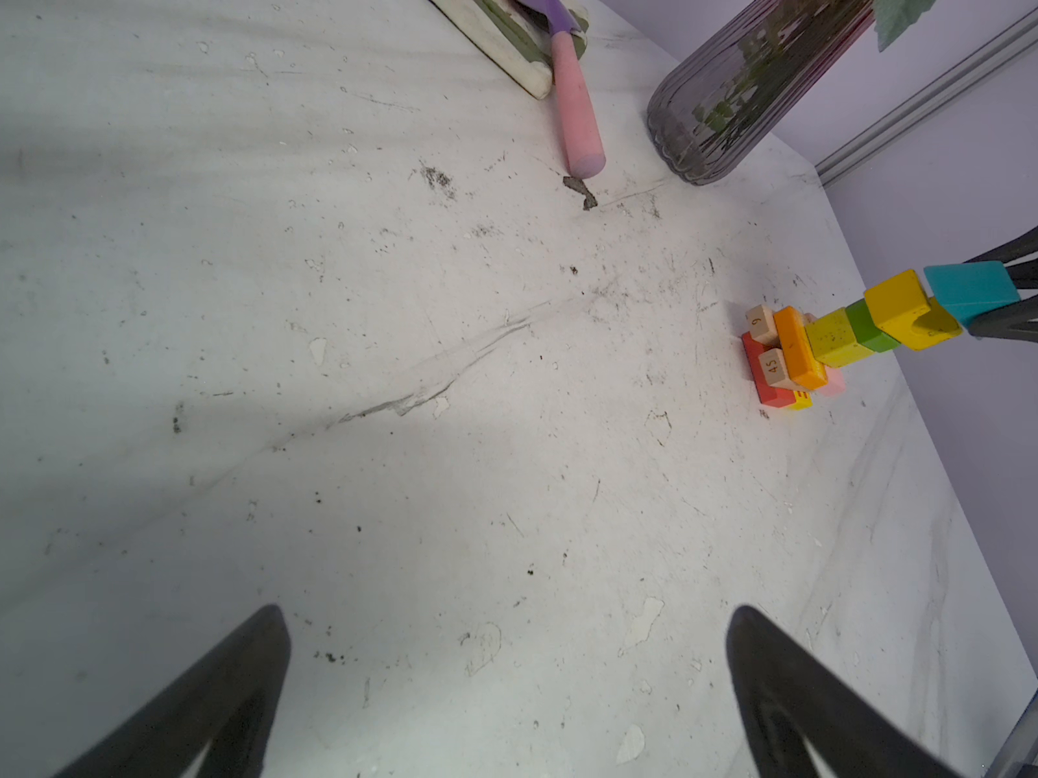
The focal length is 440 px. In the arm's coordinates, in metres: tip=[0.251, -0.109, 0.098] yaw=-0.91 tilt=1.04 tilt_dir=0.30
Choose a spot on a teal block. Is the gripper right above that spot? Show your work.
Teal block: at (971, 287)
Spot straight below the gripper: (387, 633)
Error right in the picture ≈ 0.302 m
Error up in the picture ≈ 0.172 m
Picture right, in the arm's axes = (cos(yaw), sin(yaw)) = (cos(-0.91), sin(-0.91)) = (0.614, -0.790)
Picture up, in the arm's axes = (-sin(yaw), cos(yaw)) = (0.790, 0.614)
Move = error right * picture right + error up * picture up = 0.302 * (0.614, -0.790) + 0.172 * (0.790, 0.614) = (0.321, -0.133) m
Goal = tip + move = (0.251, -0.109) + (0.321, -0.133) = (0.572, -0.242) m
Length of the move = sqrt(0.321^2 + (-0.133)^2) = 0.347 m
Lined up (within 0.02 m)? 0.347 >= 0.02, so no
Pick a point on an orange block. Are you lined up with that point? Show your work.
Orange block: at (806, 371)
Spot straight below the gripper: (387, 633)
Error right in the picture ≈ 0.286 m
Error up in the picture ≈ 0.158 m
Picture right, in the arm's axes = (cos(yaw), sin(yaw)) = (cos(-0.91), sin(-0.91)) = (0.614, -0.790)
Picture up, in the arm's axes = (-sin(yaw), cos(yaw)) = (0.790, 0.614)
Move = error right * picture right + error up * picture up = 0.286 * (0.614, -0.790) + 0.158 * (0.790, 0.614) = (0.300, -0.129) m
Goal = tip + move = (0.251, -0.109) + (0.300, -0.129) = (0.551, -0.238) m
Length of the move = sqrt(0.300^2 + (-0.129)^2) = 0.327 m
Lined up (within 0.02 m)? 0.327 >= 0.02, so no
